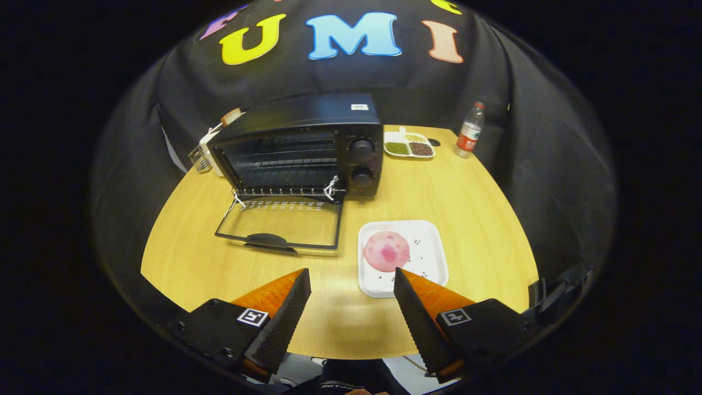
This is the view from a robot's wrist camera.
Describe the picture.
Two gripper fingers reach over a wooden table with an open black toaster oven, a white tray holding a round pink item, a divided dish and a bottle, with colorful letters on a dark cloth behind.
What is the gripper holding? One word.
Nothing
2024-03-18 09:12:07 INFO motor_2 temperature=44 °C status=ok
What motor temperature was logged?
The logged motor temperature was 44 °C.
Checking: how far is pixel 428,164 from my camera right now? (Unit: mm) Answer in JSON.
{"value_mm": 471}
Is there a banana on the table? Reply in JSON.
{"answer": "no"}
